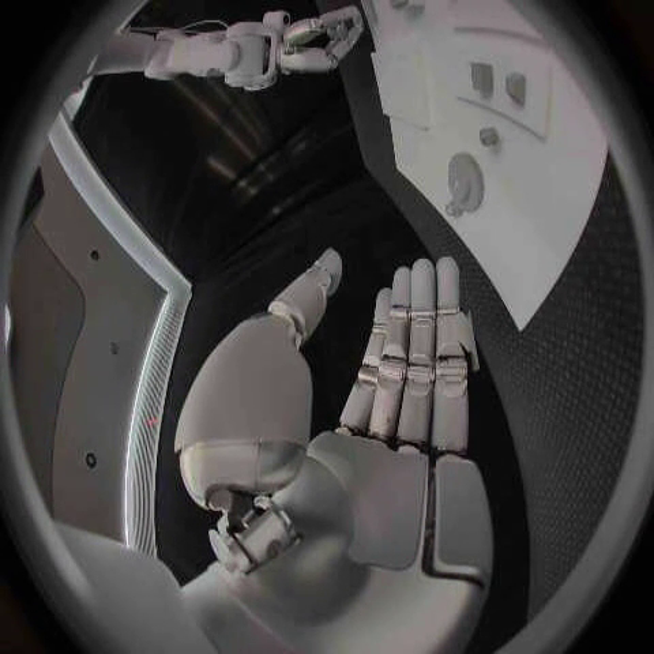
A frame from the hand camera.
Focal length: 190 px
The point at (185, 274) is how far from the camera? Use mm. 1461 mm.
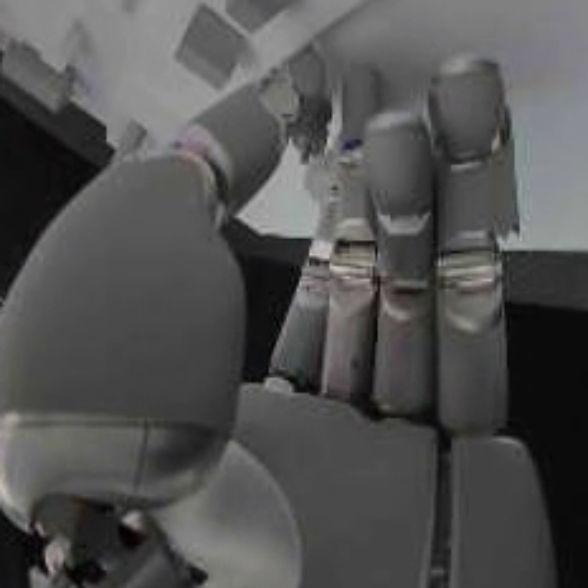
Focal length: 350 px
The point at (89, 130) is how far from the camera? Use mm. 368 mm.
